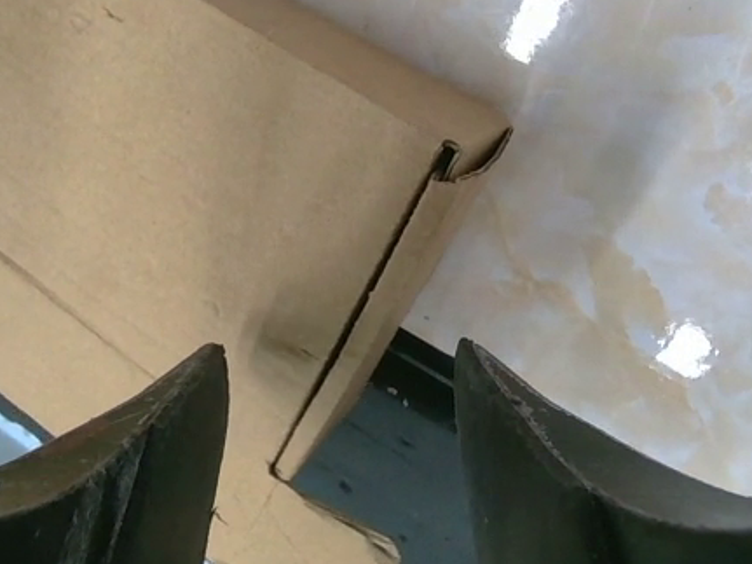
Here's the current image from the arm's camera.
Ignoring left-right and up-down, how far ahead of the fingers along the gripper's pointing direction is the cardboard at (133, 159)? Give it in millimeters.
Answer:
roughly 35 mm
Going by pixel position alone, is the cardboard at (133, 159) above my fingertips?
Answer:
yes
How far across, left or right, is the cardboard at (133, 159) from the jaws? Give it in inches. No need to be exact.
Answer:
left: 2 in
